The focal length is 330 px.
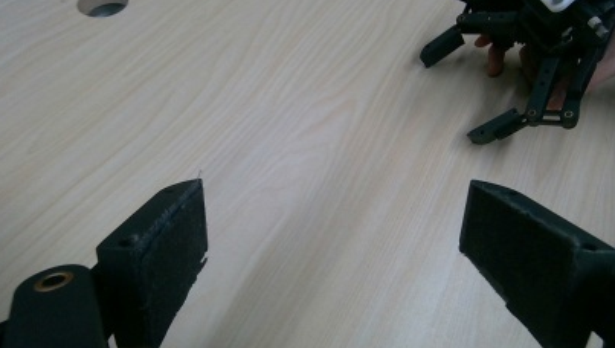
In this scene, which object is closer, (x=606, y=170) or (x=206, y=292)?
(x=206, y=292)

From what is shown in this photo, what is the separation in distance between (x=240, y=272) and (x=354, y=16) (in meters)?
0.296

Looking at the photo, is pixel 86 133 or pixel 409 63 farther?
pixel 409 63

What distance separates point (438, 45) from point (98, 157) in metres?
0.313

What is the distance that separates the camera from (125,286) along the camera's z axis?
64mm

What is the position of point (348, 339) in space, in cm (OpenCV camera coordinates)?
(2.6, 10.5, 20.9)

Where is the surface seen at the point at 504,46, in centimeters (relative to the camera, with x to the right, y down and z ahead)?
(18.9, -12.2, 31.8)

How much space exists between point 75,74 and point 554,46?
0.393 meters

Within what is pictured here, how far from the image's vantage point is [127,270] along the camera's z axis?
0.063 m

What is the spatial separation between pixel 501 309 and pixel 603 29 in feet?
0.637

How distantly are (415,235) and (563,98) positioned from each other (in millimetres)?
155

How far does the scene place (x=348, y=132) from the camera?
0.287 m

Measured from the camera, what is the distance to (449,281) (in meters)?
0.232

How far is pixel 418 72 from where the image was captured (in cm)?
33.0

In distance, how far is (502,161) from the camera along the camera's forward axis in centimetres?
28.5

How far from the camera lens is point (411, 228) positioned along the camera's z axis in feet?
0.817

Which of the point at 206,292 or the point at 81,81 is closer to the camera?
the point at 206,292

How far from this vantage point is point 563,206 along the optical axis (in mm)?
268

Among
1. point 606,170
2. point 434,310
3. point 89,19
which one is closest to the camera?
point 434,310

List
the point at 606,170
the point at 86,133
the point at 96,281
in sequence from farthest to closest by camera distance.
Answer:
the point at 606,170 > the point at 86,133 > the point at 96,281

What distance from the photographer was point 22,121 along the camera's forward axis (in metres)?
0.266

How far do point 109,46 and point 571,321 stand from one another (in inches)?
14.87

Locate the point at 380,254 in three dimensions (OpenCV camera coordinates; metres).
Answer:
(0.053, 0.058, 0.237)
